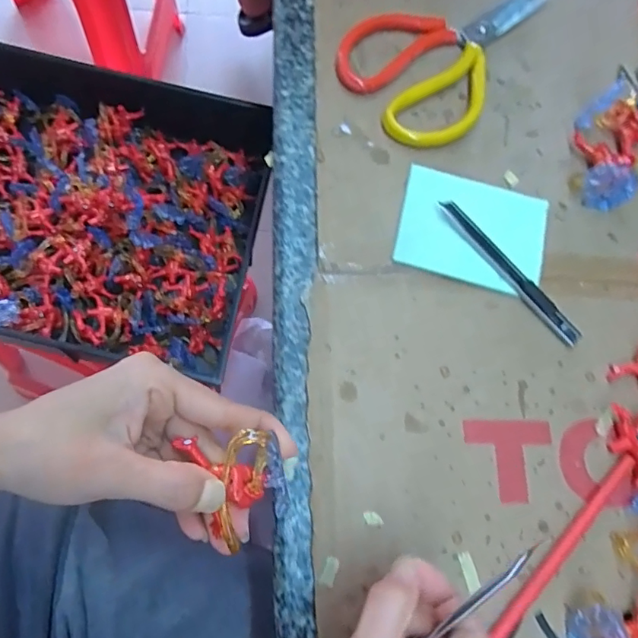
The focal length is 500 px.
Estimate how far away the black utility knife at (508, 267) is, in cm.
33.2
